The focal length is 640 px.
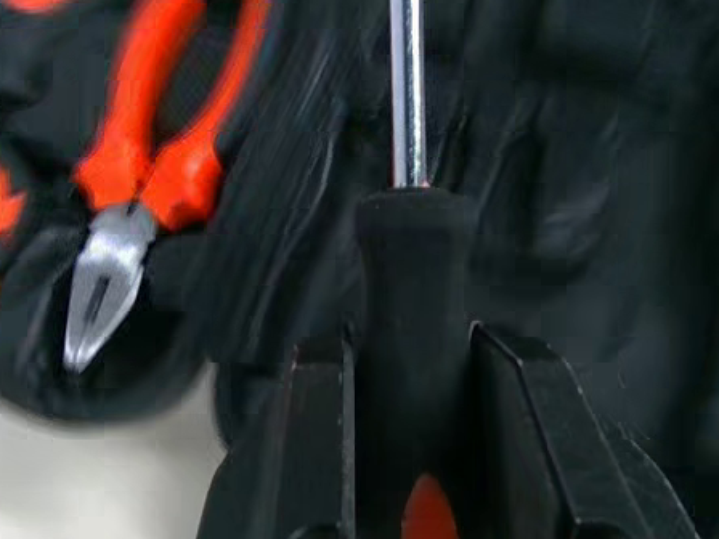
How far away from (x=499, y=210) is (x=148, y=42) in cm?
12.1

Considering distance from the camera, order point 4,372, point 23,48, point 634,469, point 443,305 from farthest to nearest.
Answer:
point 23,48 > point 4,372 > point 443,305 > point 634,469

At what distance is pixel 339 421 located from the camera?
68mm

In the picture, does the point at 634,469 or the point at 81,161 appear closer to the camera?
the point at 634,469

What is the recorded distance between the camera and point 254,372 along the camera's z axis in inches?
6.53

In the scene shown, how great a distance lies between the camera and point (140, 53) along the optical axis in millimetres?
203

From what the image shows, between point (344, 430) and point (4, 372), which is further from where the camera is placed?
point (4, 372)

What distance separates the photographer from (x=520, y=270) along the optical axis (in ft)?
0.577

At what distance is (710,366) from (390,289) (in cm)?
11.7

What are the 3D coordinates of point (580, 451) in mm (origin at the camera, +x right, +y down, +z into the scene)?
(22, 18, 63)

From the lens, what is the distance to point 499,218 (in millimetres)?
180

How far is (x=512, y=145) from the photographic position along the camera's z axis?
0.186 metres

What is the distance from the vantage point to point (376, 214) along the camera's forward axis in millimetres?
88

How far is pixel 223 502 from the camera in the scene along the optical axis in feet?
0.202

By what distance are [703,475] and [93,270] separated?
0.169 metres

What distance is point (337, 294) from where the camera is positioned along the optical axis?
17.3 cm

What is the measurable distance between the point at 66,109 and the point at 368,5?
98mm

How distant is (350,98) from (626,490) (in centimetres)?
15.2

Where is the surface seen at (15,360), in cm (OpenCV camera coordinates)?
(-9.3, 2.5, 17.0)

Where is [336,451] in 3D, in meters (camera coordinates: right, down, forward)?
(-0.002, 0.018, 0.063)

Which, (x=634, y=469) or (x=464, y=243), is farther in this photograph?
(x=464, y=243)

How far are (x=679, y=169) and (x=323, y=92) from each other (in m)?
0.105

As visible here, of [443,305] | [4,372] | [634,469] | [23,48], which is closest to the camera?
[634,469]
